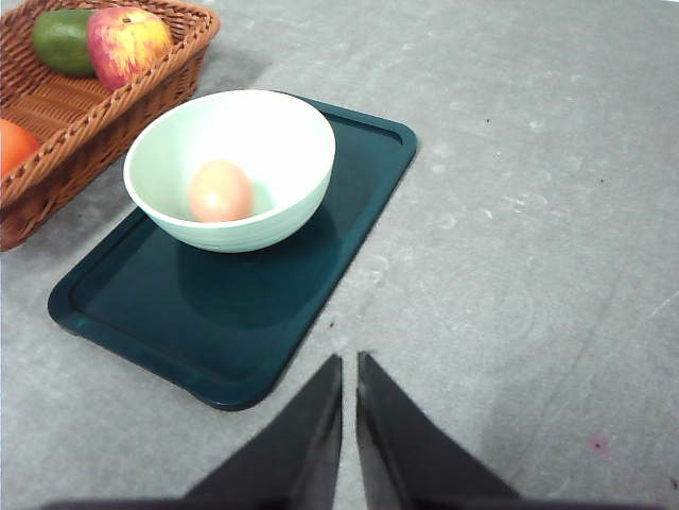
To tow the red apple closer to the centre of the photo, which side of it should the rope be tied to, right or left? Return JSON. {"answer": "right"}
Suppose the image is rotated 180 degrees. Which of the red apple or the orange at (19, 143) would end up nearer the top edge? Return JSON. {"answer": "the orange"}
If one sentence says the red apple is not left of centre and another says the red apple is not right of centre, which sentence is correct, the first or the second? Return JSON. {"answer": "the second"}
